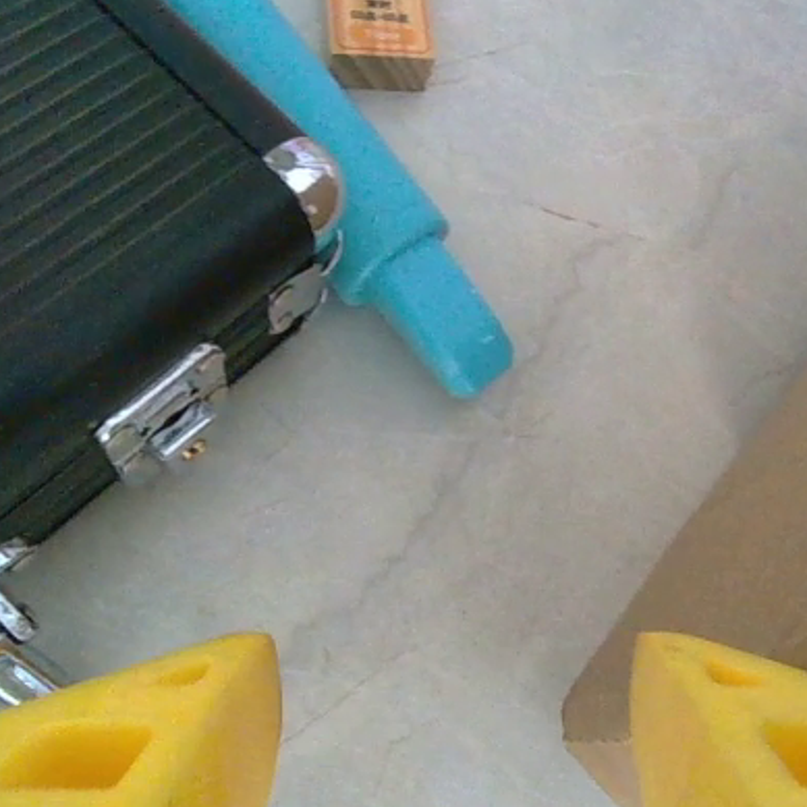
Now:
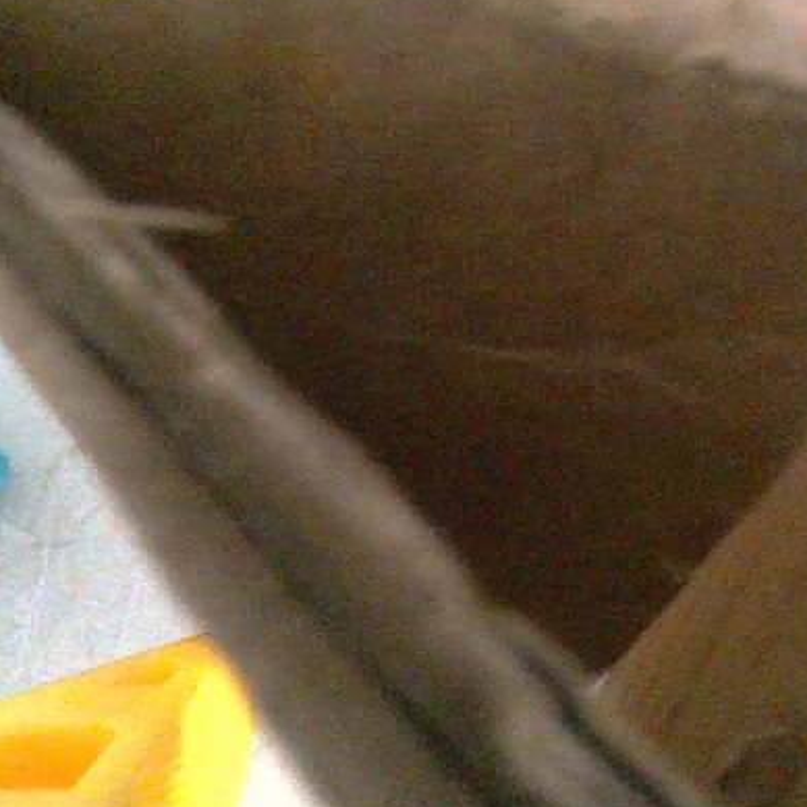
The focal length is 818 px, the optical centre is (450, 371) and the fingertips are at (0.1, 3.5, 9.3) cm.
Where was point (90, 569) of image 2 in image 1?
[544, 462]
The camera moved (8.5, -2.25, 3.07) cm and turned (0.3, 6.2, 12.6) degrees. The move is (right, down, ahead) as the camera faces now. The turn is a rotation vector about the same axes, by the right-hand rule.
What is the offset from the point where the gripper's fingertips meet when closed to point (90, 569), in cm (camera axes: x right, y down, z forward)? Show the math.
In image 1: (544, 462)
Lens distortion: small
With the camera's turn undone = (544, 462) rotated by (-0.3, -6.2, -12.6) degrees = (474, 453)
Parallax in x = 474 - 90 = 384 px
Pixels from centre = 474 - 450 = 24 px
Depth = (focal length × move right - pixels from centre × move ahead) / parallax = (818 × 8.5 - 24 × 3.07) / 384 = (6953 - 73.68) / 384 = 6879.32 / 384 = 17.9 cm
Right of the camera = (x - centre x) × depth / focal length = (90 - 450) × 17.9 / 818 = -7.9 cm
Down from the camera = (y - centre y) × depth / focal length = (569 - 371) × 17.9 / 818 = 4.3 cm
Offset = (right, down, depth) - fingertips = (-7.9, 4.3, 17.9) - (0.1, 3.5, 9.3) = (-8.0, 0.8, 8.6) cm
Between the fingers? no
